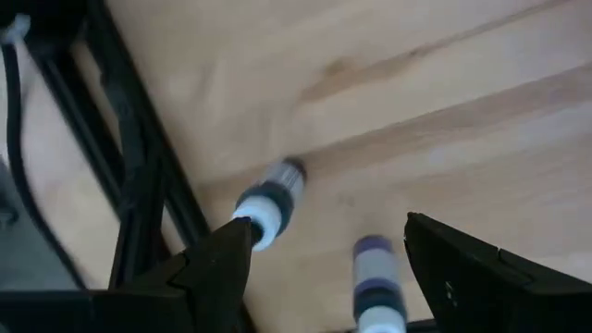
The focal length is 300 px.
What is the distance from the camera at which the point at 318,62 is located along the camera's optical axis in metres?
0.229

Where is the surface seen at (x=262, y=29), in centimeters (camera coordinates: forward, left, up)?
(23.1, 2.8, 10.9)

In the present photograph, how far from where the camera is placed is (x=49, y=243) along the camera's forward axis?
0.361 meters

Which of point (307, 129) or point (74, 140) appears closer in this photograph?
point (307, 129)

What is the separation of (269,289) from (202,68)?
221 millimetres

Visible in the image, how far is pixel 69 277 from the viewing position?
1.219ft

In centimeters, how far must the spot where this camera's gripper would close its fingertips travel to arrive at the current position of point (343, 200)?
15.1

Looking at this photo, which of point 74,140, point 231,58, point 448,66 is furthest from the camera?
point 74,140

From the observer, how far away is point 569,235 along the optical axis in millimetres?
227

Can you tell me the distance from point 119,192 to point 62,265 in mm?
166

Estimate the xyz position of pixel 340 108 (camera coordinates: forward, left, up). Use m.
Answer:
(0.236, -0.033, 0.048)

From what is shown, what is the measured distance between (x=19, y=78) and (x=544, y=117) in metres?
0.452

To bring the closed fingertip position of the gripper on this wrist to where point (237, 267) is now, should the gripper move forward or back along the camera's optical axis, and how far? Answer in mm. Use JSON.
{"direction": "back", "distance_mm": 22}

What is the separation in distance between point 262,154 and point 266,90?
0.055 m

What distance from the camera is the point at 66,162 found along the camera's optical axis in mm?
310

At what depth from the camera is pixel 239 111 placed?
25.5 centimetres

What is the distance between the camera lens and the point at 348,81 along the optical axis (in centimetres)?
22.9

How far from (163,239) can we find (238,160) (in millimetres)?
121

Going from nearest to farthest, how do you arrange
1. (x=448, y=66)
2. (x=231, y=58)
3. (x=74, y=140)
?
(x=448, y=66), (x=231, y=58), (x=74, y=140)

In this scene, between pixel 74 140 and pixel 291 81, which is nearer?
pixel 291 81

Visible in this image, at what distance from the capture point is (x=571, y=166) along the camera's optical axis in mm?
212

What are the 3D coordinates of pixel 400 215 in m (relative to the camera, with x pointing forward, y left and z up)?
(0.250, -0.086, -0.038)

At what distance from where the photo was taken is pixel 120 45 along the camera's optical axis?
25.2cm

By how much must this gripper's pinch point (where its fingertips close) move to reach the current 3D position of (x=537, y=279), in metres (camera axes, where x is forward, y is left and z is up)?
(-0.049, -0.039, -0.003)

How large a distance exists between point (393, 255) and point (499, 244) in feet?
0.280

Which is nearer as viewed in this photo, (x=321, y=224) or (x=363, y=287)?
(x=363, y=287)

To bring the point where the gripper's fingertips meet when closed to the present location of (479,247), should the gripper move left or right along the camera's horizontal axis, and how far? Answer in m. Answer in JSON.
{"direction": "right", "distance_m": 0.036}
